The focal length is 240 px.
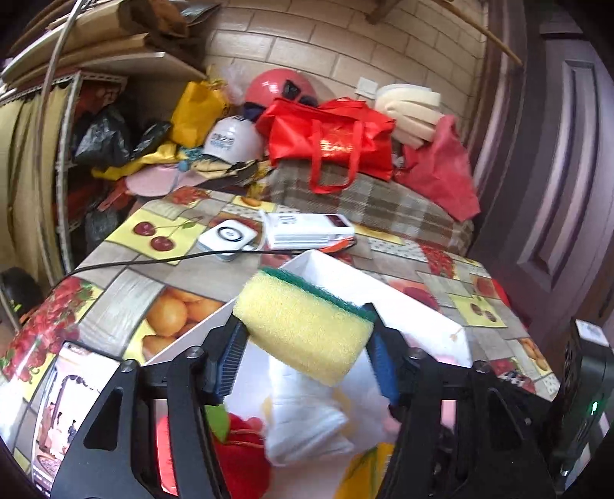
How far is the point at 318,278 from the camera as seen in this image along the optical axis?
0.32 meters

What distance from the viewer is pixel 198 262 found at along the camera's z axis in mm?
285

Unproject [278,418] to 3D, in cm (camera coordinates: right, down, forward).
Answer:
(-1.4, 9.1, 10.5)

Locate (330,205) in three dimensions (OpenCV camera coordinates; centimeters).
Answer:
(7.9, -13.4, 68.5)

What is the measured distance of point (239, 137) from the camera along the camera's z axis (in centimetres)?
66.4

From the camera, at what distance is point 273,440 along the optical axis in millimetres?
90

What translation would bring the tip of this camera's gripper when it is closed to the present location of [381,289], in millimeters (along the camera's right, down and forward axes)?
(101, 15, 164)

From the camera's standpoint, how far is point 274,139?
59.7 cm

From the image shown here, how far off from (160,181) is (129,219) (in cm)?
38.4

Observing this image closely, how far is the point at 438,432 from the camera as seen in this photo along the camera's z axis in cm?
3.8

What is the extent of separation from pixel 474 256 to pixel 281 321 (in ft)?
3.08

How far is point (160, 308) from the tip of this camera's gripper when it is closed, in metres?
0.16

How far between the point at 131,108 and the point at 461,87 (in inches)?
57.47

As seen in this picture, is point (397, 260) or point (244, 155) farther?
point (244, 155)

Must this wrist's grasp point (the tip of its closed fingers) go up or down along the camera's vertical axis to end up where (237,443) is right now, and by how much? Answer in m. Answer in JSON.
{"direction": "down", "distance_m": 0.063}

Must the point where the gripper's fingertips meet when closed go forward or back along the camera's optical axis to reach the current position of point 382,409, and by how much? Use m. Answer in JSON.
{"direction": "forward", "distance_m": 0.042}

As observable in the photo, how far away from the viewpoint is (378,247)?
498mm

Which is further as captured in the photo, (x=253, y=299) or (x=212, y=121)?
(x=212, y=121)

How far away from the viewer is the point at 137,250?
256 mm

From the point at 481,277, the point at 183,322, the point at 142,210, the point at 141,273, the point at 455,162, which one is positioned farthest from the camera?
the point at 455,162

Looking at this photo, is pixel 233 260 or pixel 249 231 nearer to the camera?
pixel 233 260

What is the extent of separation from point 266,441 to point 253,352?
4.28 inches

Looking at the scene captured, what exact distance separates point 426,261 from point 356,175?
311 millimetres

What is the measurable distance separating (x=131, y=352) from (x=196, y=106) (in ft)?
2.35

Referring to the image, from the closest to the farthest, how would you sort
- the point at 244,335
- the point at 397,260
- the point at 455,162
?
the point at 244,335 < the point at 397,260 < the point at 455,162

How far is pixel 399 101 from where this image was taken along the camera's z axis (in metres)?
0.61

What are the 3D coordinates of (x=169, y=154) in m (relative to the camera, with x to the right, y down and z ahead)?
(-0.430, -0.309, 0.622)
